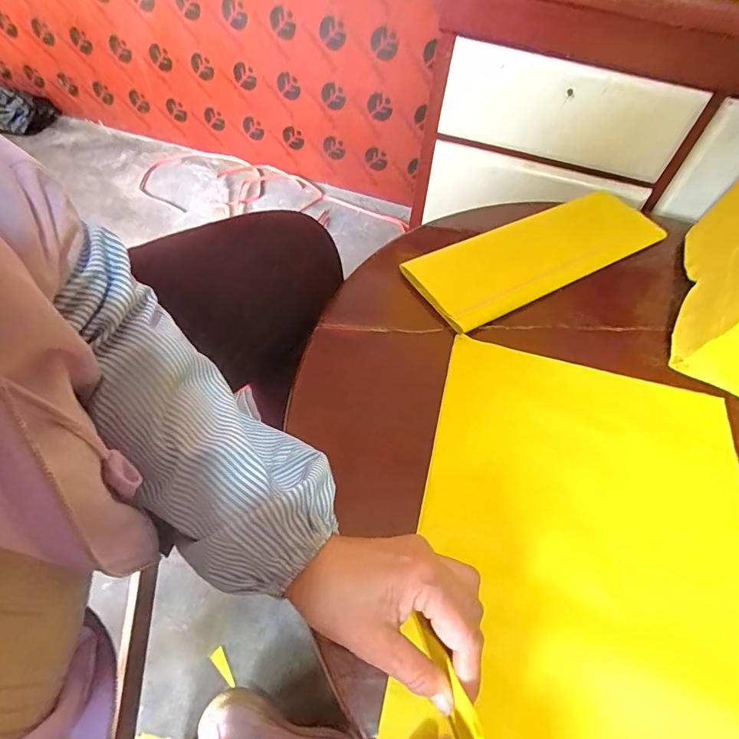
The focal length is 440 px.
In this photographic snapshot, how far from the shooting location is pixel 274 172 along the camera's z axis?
1.501m

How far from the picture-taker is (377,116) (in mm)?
1253

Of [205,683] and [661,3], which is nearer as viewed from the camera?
[661,3]

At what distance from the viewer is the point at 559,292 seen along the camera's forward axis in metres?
0.520

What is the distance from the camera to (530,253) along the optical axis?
0.552 m

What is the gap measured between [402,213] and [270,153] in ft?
1.574

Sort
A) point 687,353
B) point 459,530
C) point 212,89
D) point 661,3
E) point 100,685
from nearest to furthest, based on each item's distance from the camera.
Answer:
1. point 100,685
2. point 459,530
3. point 687,353
4. point 661,3
5. point 212,89

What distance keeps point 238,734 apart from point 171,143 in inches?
65.82

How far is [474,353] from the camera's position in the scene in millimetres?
457

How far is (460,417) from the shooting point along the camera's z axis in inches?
16.38

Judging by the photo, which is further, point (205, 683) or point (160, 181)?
point (160, 181)

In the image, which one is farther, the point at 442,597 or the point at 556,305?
the point at 556,305

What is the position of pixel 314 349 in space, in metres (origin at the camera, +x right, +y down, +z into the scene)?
(-0.058, -0.022, 0.474)

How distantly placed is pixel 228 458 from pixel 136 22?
60.15 inches

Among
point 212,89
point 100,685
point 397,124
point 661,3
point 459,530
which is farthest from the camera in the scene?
point 212,89

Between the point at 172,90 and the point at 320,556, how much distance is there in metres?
1.616

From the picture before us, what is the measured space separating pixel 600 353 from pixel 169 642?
772 mm

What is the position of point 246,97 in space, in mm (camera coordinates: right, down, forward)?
(-374, -825, 1350)

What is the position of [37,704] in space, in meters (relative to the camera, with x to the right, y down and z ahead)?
(-0.147, 0.149, 0.198)

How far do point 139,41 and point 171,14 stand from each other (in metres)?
0.156

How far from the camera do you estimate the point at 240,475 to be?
0.287 meters

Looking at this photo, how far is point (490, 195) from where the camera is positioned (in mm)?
787

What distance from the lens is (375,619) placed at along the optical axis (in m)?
0.260
